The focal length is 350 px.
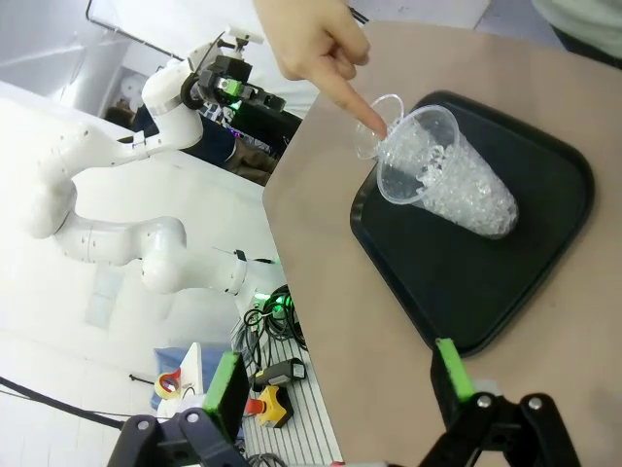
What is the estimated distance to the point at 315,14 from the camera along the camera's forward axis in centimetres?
25.3

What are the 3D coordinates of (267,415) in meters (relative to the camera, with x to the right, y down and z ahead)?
(-0.102, 0.401, 0.741)

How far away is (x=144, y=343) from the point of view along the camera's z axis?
7.849ft

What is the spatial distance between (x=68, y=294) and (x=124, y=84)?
4.02 m

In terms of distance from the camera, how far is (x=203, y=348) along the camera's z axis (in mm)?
2513

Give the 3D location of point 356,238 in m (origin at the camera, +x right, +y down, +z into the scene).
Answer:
(0.072, -0.007, 0.563)

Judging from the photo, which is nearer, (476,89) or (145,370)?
(476,89)

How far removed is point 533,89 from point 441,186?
241mm

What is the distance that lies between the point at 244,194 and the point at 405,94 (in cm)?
144.0

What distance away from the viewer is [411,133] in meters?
0.31

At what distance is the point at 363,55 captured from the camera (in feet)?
0.93

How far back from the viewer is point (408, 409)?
37.1cm

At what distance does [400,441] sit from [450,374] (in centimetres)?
32.0

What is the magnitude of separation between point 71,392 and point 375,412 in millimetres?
3069

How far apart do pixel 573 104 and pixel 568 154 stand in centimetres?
7.1

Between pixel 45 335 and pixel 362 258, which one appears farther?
pixel 45 335

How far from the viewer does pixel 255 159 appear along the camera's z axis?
7.346ft

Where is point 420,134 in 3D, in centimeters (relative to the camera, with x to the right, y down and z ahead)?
(10.2, -10.2, 30.8)

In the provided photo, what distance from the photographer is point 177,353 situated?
219.9 cm

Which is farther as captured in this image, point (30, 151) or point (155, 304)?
point (155, 304)

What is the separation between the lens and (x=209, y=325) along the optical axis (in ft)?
7.97

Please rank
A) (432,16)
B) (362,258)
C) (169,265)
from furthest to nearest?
1. (432,16)
2. (169,265)
3. (362,258)

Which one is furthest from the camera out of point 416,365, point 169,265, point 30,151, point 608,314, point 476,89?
point 30,151
